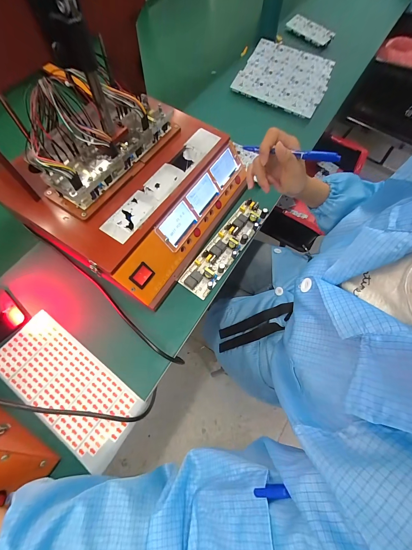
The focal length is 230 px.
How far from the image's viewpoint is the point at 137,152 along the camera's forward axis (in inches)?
16.06

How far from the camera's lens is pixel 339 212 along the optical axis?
40.1cm

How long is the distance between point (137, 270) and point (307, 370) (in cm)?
27.6

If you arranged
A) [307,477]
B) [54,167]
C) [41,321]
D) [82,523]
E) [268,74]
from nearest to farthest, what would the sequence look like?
[307,477] → [82,523] → [54,167] → [41,321] → [268,74]

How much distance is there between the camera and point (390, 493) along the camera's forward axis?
0.464 ft

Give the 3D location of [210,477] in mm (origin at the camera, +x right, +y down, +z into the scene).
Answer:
(6, 248, 282)

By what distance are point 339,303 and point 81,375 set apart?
0.387 metres

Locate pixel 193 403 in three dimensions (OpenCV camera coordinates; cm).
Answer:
(-5.5, 55.8, 100.2)

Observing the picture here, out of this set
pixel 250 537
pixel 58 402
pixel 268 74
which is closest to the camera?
pixel 250 537

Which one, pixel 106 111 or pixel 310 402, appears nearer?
pixel 310 402

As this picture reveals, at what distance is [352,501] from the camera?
15.1cm

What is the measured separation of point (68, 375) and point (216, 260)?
12.63 inches

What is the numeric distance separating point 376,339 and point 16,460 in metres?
0.431

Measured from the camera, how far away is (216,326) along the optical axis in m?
0.651

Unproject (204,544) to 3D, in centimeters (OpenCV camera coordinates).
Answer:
(-0.1, 26.1, 22.4)

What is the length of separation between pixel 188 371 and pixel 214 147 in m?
0.890

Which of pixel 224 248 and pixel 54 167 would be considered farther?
pixel 224 248

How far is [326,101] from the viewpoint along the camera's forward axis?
0.650 meters

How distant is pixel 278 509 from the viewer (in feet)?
0.673

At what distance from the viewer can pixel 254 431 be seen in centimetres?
96.3

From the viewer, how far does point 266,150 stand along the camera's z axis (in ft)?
1.033

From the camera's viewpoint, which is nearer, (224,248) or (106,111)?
(106,111)

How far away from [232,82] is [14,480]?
0.921 m
